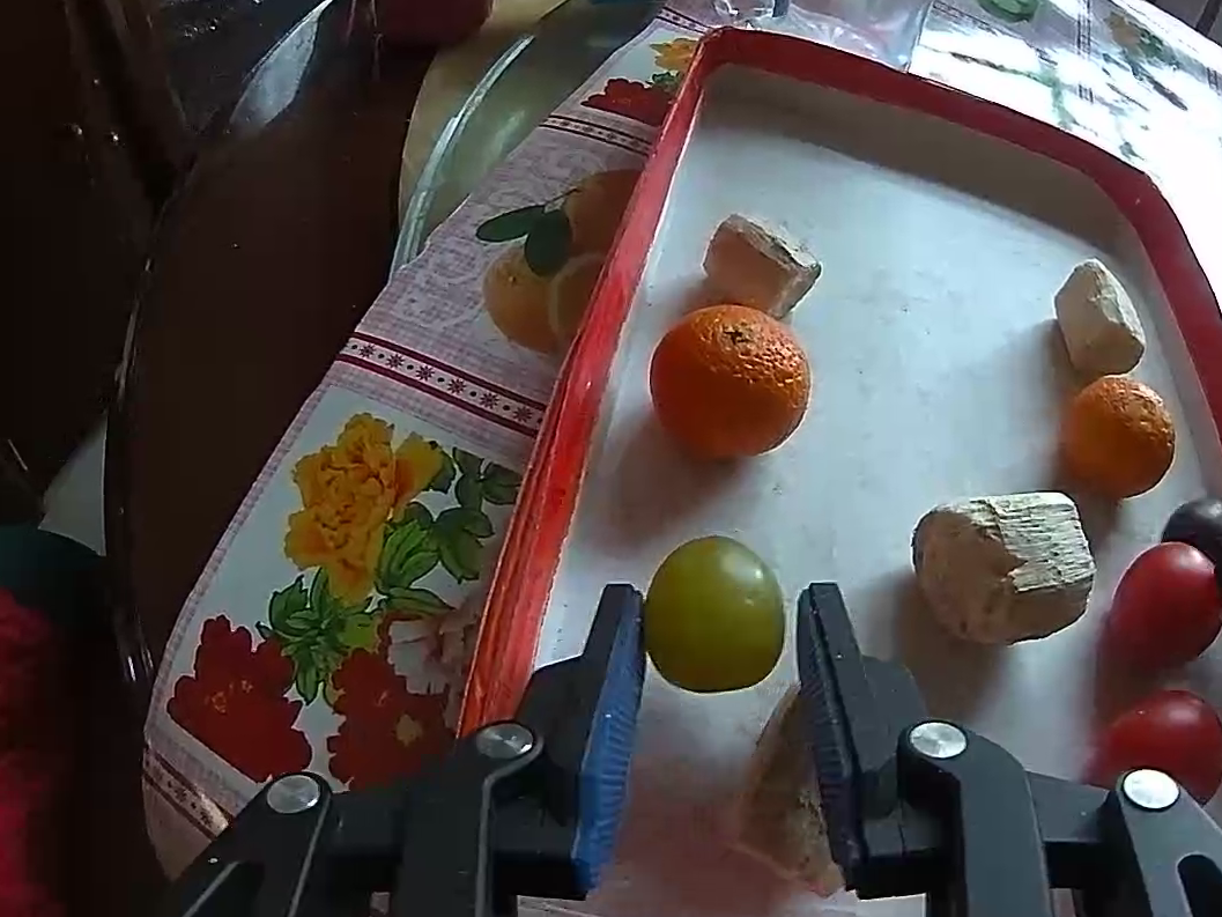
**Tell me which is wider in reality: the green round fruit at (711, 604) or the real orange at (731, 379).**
the real orange

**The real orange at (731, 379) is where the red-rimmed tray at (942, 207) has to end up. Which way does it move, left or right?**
left

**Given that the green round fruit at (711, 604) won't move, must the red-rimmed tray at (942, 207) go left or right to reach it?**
left

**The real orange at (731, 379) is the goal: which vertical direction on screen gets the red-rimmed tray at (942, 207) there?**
down

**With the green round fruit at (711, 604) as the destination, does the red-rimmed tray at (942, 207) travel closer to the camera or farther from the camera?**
closer

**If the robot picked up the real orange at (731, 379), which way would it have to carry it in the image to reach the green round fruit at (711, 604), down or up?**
down

